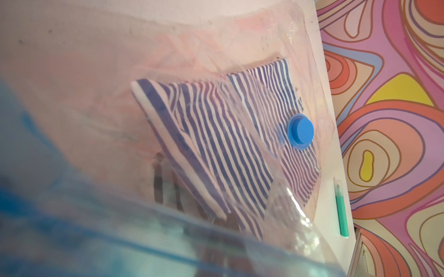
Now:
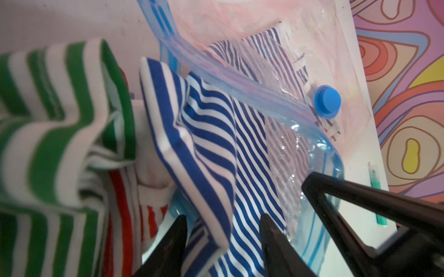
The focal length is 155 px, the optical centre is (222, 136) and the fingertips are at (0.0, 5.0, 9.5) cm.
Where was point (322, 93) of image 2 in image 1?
[296, 124]
